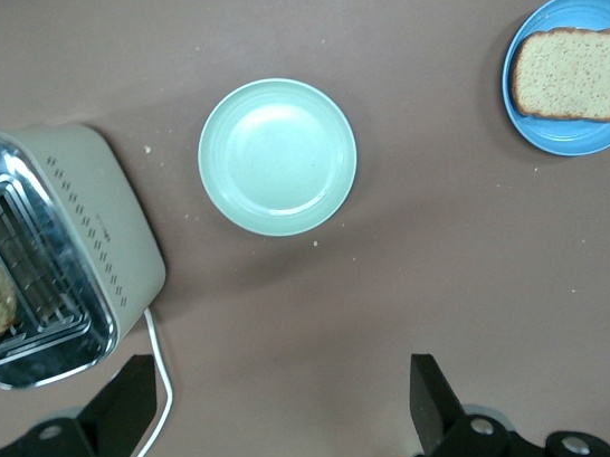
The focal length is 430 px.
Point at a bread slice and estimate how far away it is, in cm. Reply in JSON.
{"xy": [568, 69], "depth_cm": 52.5}
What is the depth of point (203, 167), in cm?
54.7
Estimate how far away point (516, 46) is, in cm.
53.4
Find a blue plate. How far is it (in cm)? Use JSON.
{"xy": [588, 8], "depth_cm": 52.8}
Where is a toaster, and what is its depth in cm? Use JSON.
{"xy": [44, 200], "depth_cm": 39.2}
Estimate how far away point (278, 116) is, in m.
0.546
